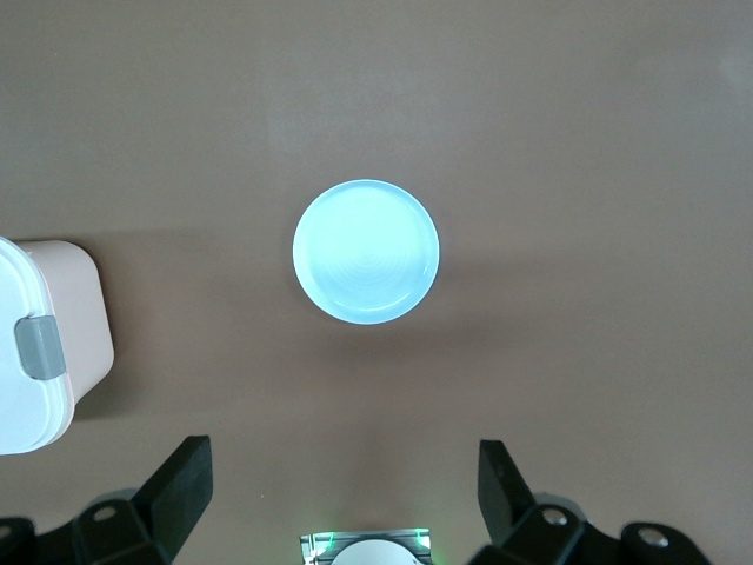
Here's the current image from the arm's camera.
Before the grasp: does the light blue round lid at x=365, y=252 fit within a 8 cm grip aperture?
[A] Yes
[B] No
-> B
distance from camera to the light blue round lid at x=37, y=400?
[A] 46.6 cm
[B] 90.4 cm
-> A
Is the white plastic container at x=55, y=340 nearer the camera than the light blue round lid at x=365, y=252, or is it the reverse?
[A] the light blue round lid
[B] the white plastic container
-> B
